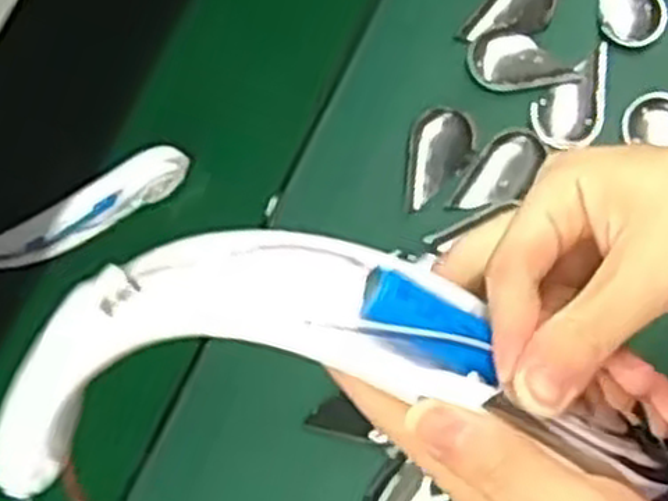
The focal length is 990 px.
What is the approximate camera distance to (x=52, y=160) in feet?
2.662

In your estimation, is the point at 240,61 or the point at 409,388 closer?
the point at 409,388

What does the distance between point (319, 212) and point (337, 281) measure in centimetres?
41.4

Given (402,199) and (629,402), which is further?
(402,199)

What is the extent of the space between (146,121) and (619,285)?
602 mm

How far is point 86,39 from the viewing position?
80.4 centimetres

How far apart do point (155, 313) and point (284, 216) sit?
425 mm

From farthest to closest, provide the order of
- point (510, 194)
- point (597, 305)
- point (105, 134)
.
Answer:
1. point (105, 134)
2. point (510, 194)
3. point (597, 305)

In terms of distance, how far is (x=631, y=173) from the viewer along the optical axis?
318 millimetres

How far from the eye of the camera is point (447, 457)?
29.8 centimetres

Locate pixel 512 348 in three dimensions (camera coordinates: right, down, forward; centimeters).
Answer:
(5.6, 3.1, 30.7)

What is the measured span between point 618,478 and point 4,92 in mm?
621

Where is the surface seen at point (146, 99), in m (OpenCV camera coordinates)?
(-0.150, -0.124, 0.835)

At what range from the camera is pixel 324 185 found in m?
0.740

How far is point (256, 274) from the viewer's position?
32.3cm

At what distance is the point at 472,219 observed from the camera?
2.361 ft

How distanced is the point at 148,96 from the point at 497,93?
291mm

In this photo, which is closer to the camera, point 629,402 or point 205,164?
point 629,402

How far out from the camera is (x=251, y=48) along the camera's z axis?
85.5 centimetres

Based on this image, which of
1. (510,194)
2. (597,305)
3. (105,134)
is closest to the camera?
(597,305)

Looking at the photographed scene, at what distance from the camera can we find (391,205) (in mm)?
736

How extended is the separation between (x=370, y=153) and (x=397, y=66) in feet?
0.227

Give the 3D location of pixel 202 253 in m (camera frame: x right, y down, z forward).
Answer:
(-0.041, 0.001, 0.331)
